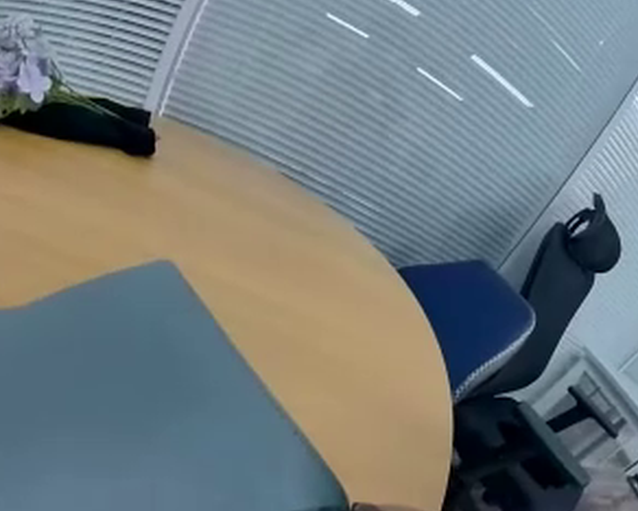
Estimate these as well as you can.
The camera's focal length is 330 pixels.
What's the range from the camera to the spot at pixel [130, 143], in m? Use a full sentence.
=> The distance from the camera to the spot at pixel [130, 143] is 0.435 meters.
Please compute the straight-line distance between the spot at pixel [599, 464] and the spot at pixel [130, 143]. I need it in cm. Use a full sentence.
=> A straight line from the spot at pixel [599, 464] to the spot at pixel [130, 143] would be 284.6 centimeters long.
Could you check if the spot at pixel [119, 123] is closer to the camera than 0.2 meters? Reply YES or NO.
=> NO
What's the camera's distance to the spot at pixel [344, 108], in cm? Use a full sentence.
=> The depth of the spot at pixel [344, 108] is 81.7 centimeters.
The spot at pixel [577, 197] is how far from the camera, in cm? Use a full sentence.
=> From the lens, the spot at pixel [577, 197] is about 90.9 centimeters away.
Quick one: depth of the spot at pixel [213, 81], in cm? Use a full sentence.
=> The spot at pixel [213, 81] is at a depth of 77.6 centimeters.
